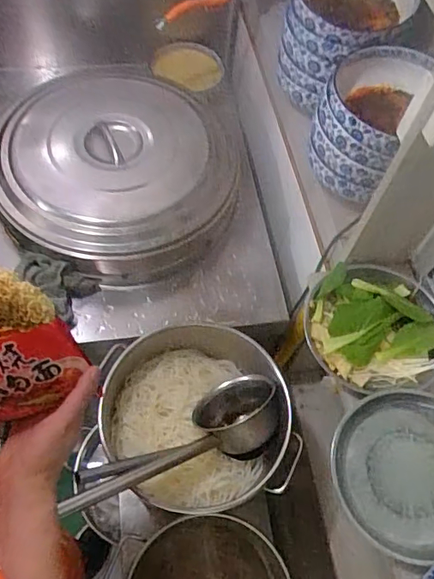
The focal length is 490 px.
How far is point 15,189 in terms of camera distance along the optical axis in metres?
0.858

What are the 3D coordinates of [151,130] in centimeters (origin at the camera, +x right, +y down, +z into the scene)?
(-12.6, -30.4, 94.6)

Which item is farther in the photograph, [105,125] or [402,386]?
[105,125]

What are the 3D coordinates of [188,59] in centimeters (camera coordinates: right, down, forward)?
(-6.6, -52.9, 114.2)

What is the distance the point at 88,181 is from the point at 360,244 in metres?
0.490

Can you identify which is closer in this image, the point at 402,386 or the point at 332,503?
the point at 402,386

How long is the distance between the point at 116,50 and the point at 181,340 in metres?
0.773

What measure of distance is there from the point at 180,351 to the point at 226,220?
0.266 meters

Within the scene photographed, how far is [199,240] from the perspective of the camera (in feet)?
2.979

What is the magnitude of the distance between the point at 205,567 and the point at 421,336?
519mm

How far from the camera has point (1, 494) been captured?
444 mm

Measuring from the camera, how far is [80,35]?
47.93 inches

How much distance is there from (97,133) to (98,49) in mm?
439

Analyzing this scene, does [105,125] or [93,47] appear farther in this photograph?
[93,47]

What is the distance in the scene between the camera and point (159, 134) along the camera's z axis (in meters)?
0.943

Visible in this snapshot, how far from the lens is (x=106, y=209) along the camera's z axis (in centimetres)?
86.8

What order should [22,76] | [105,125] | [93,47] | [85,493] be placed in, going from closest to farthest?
[85,493], [105,125], [22,76], [93,47]

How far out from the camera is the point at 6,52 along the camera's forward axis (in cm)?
114.4

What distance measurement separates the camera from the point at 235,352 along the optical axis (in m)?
0.930

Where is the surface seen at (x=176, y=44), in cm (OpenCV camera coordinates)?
(-9.4, -56.3, 113.8)

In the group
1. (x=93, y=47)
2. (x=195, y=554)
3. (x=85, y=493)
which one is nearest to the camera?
(x=85, y=493)

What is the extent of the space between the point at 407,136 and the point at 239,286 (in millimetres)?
429

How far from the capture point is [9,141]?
2.970 feet
